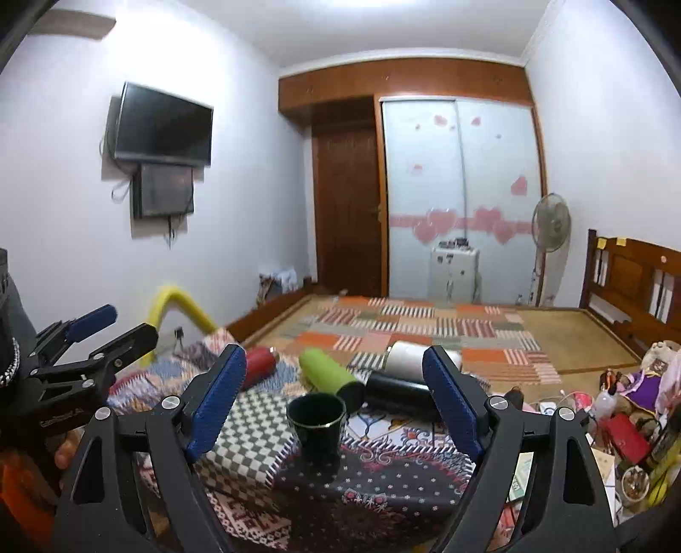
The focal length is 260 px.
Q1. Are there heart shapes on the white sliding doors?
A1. Yes, the sliding doors are decorated with pink hearts.

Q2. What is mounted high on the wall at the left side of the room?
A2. It is a flat-screen television.

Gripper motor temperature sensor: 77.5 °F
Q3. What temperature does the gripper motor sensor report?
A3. 77.5 °F

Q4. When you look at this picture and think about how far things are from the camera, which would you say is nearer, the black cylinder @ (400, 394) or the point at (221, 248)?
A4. The black cylinder @ (400, 394)

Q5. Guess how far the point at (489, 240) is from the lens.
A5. 1.96 m

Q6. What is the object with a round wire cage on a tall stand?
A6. An electric fan

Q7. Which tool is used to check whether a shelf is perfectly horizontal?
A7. A spirit level

